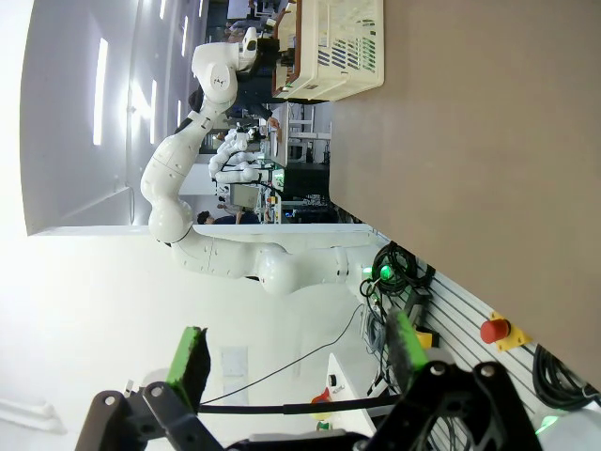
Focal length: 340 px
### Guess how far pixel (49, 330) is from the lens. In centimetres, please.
About 175.8 centimetres

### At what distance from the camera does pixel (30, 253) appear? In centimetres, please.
About 164.7 centimetres

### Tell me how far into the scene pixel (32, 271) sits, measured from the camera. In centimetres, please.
About 167.0 centimetres

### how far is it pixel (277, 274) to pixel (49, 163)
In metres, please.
About 2.109 metres

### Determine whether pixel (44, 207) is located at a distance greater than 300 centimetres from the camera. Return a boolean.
False

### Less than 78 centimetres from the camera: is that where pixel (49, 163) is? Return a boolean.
False

